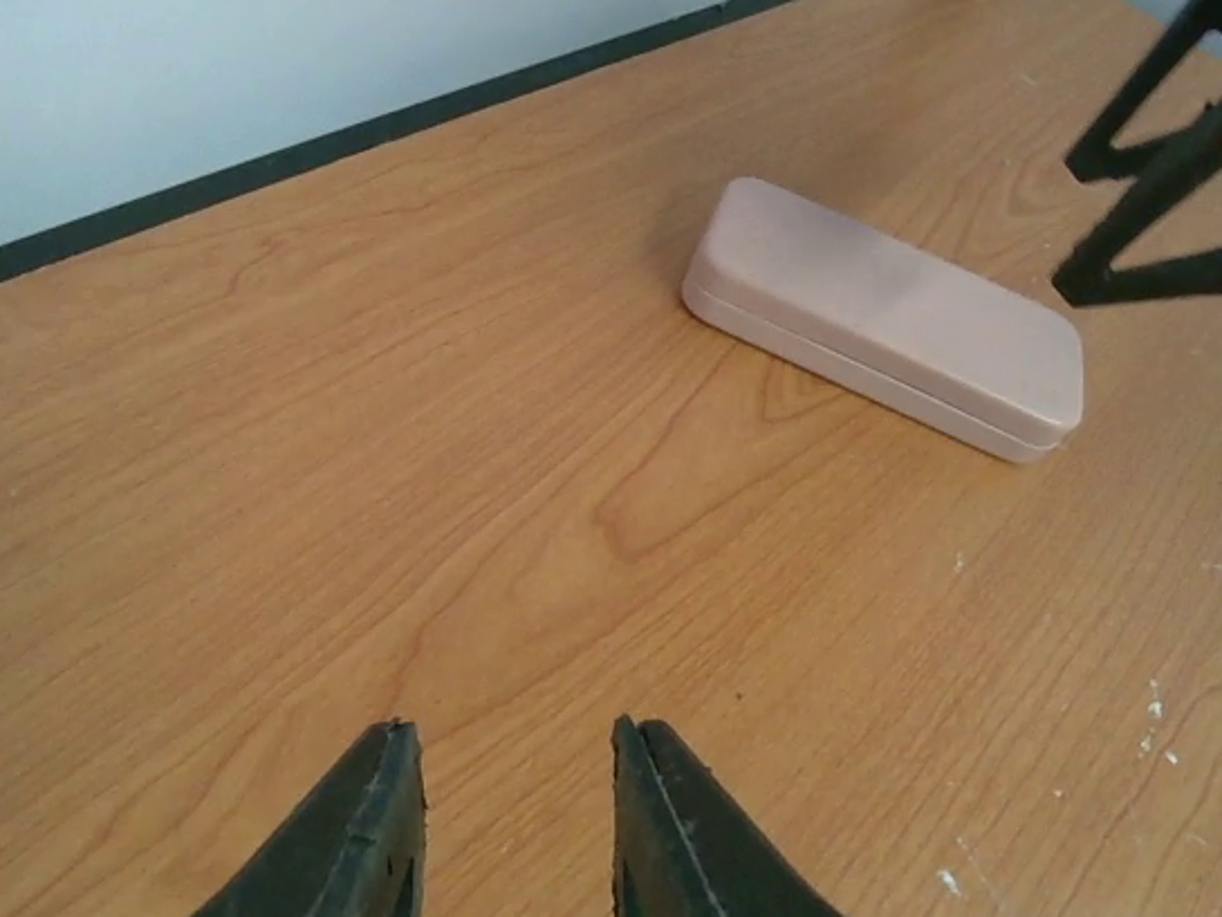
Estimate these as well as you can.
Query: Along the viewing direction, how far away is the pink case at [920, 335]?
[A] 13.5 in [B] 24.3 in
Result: [A] 13.5 in
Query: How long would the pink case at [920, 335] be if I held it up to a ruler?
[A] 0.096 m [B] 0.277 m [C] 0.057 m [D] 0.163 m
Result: [D] 0.163 m
